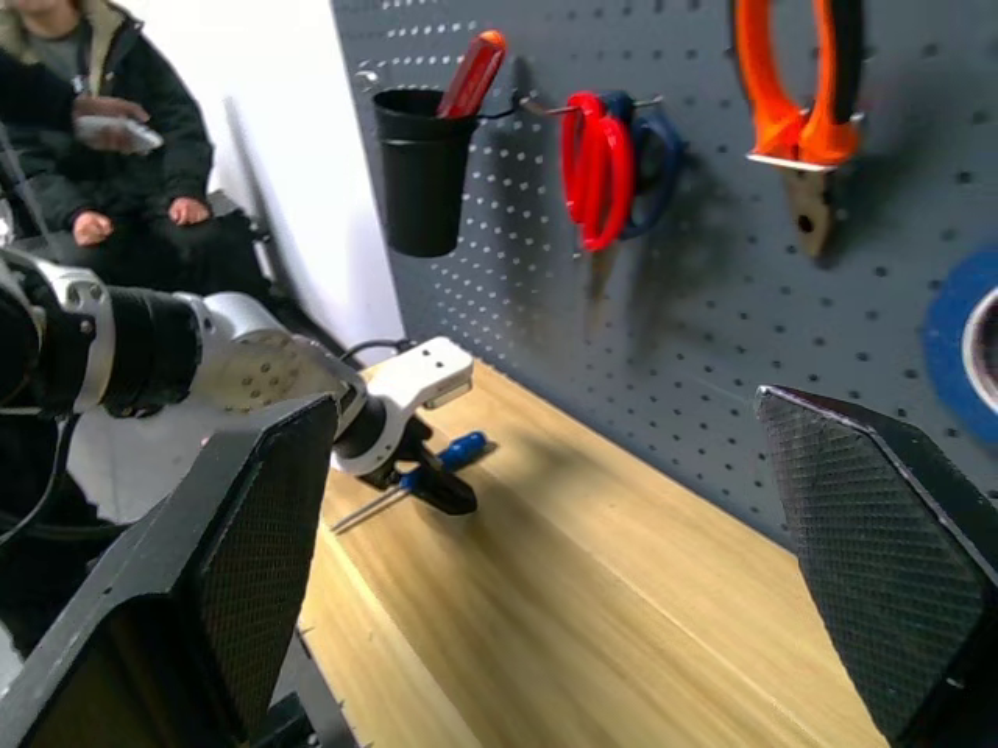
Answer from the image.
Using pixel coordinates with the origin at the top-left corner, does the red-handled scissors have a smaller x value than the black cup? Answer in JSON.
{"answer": "no"}
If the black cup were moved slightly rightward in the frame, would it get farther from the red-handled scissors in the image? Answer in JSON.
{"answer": "no"}
